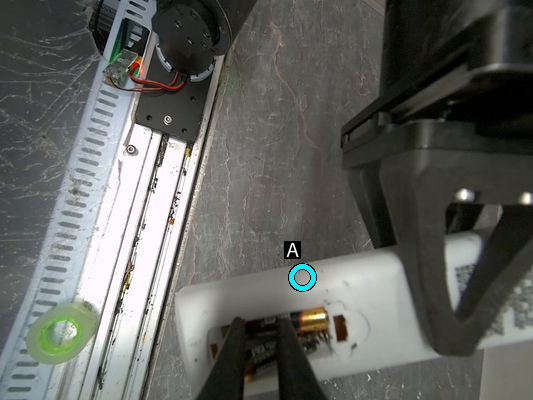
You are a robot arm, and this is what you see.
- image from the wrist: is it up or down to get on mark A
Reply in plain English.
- Move the hand up.
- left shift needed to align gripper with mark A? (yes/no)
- No.
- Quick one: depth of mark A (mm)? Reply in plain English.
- Around 97 mm.
